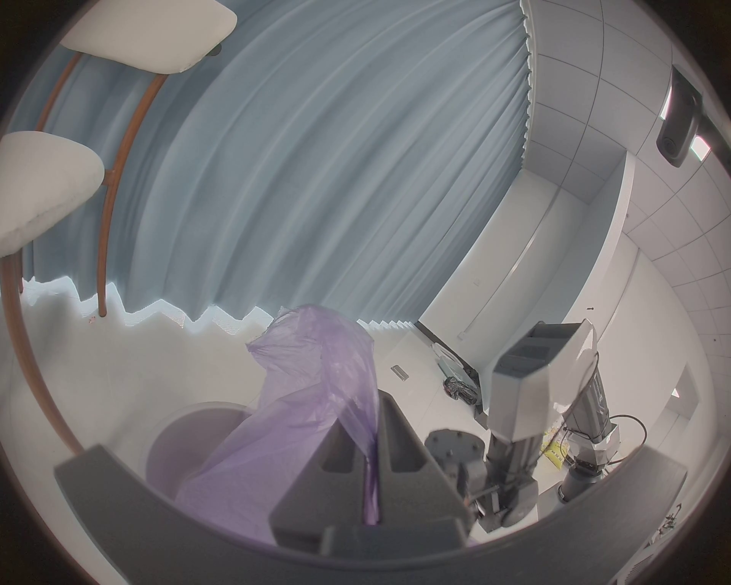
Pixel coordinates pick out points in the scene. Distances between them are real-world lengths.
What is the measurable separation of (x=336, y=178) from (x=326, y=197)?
0.261 feet

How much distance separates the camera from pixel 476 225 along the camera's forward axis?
6.374 feet

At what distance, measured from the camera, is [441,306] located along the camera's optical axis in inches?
97.94

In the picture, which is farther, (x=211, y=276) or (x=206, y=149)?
(x=211, y=276)

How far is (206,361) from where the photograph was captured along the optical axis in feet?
1.550

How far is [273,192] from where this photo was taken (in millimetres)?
545

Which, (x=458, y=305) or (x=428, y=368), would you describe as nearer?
(x=428, y=368)

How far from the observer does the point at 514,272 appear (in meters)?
2.087

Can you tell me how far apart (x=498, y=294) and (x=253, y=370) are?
8.480ft

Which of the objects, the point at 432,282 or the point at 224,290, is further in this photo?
the point at 432,282

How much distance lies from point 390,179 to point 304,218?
44.8 centimetres

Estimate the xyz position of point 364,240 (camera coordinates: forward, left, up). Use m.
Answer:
(0.914, -0.001, 0.251)

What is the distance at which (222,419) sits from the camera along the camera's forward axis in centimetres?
22.5

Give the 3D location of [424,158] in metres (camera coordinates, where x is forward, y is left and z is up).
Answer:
(0.819, -0.289, 0.652)

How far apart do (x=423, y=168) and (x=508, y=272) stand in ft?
6.594

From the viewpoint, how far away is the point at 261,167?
1.343ft

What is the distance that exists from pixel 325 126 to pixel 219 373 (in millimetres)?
815

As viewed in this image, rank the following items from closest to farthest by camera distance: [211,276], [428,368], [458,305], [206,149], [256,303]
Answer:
[206,149], [211,276], [256,303], [428,368], [458,305]

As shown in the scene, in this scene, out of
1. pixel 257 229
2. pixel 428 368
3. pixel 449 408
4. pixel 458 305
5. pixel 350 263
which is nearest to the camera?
pixel 257 229

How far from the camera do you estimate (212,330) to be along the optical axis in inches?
22.90

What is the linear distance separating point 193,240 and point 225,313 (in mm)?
345

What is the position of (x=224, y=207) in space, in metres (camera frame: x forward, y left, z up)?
(0.427, 0.368, 0.225)

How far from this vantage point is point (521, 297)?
201.9cm
